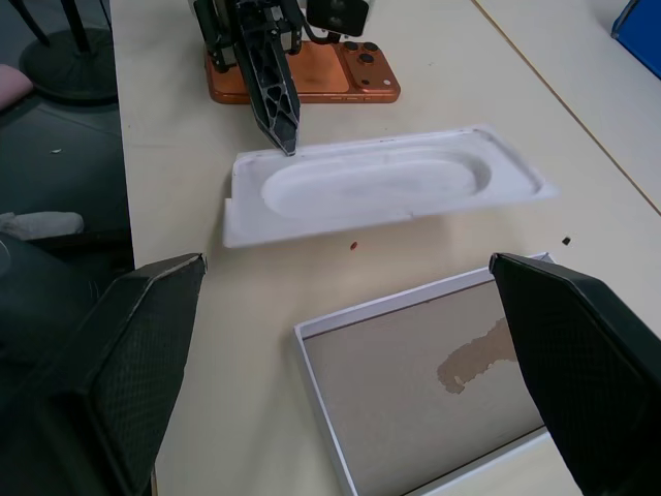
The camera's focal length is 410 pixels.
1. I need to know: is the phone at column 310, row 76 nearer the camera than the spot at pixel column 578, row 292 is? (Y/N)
N
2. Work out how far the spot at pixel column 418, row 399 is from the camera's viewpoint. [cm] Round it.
approx. 21 cm
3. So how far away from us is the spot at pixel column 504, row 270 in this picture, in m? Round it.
approx. 0.10 m
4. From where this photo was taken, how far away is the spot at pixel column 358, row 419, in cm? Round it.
approx. 20 cm
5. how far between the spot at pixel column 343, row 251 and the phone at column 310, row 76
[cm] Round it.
approx. 15 cm
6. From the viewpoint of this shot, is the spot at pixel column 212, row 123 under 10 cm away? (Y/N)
N
